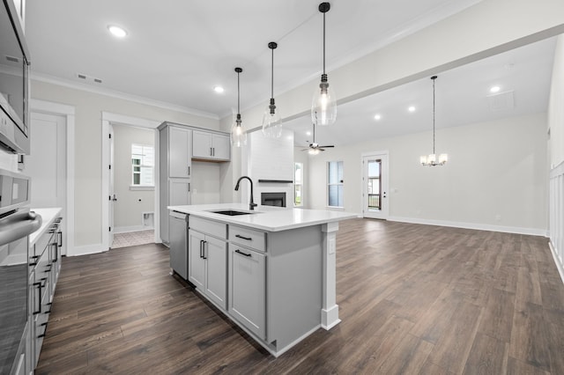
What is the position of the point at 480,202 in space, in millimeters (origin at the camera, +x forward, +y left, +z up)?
(6309, -5256, -408)

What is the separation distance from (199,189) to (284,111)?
2.74 meters

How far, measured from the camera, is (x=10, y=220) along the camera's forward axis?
76 cm

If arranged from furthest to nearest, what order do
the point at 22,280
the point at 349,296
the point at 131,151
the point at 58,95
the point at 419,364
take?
the point at 131,151, the point at 58,95, the point at 349,296, the point at 419,364, the point at 22,280

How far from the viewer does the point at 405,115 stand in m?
6.58

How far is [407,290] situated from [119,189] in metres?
6.48

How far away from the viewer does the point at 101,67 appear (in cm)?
350

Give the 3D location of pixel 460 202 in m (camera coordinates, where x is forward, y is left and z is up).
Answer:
(6.62, -4.96, -0.43)

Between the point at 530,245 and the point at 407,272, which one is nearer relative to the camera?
the point at 407,272

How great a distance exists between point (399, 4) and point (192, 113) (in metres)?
4.41

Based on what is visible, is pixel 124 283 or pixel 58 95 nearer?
pixel 124 283

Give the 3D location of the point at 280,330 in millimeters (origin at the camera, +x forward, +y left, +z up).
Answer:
(1689, 9, -1014)

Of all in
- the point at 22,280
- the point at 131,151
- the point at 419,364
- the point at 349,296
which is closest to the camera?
the point at 22,280

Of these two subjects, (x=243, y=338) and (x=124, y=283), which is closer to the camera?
(x=243, y=338)

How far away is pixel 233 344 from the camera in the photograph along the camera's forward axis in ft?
5.85

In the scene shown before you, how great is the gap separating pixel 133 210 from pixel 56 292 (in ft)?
12.6

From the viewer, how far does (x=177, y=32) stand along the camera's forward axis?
2.72 metres

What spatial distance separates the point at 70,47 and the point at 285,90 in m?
2.94

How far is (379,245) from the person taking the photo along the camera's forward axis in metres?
4.70

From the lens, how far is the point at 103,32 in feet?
8.89

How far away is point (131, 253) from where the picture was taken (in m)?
4.20

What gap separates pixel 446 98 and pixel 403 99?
3.14 feet

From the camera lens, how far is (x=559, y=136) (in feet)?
11.3
